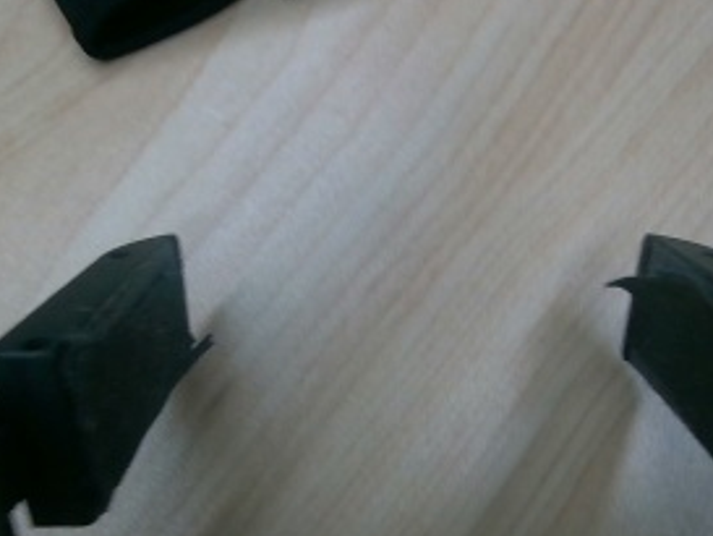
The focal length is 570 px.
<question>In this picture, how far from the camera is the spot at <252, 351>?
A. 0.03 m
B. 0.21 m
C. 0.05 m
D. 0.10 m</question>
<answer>D.</answer>
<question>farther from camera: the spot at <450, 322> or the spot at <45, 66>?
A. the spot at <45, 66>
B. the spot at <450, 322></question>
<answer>A.</answer>
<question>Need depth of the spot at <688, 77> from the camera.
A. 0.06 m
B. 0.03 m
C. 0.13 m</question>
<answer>C.</answer>
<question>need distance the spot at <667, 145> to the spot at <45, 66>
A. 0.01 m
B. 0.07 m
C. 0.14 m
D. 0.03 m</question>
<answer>C.</answer>
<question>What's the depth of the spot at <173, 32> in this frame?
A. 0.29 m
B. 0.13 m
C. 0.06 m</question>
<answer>B.</answer>
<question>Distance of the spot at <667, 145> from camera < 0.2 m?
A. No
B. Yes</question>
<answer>B.</answer>
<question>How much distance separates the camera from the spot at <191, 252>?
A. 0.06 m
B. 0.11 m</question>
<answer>B.</answer>
